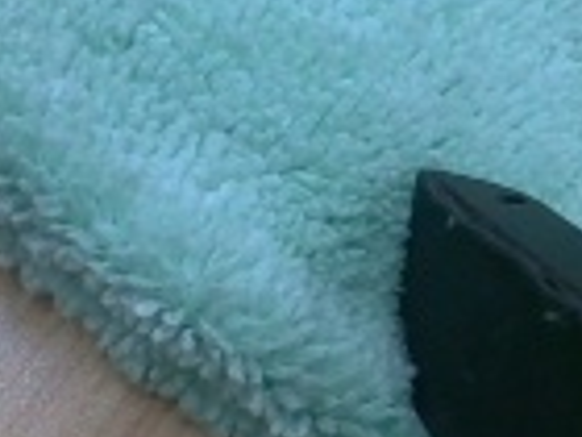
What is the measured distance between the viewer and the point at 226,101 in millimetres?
100

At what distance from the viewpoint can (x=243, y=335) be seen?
91 mm

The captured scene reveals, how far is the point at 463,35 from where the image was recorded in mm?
114

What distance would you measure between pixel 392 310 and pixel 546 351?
24 millimetres

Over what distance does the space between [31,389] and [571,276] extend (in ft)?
0.19

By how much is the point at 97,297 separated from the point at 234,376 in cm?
1.6

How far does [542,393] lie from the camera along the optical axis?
0.08m

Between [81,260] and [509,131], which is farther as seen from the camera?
[509,131]

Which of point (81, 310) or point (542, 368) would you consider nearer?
point (542, 368)

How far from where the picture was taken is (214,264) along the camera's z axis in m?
0.09

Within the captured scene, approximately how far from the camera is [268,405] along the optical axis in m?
0.09

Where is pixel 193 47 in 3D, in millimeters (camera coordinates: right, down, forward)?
(-11, -19, 100)

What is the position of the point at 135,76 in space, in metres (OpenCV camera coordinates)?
(-0.017, -0.015, 0.097)

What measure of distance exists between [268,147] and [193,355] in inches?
0.95

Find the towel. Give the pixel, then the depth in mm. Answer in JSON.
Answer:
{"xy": [280, 22], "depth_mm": 105}

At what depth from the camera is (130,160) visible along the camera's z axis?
9.4cm

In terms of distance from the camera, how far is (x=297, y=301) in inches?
3.73
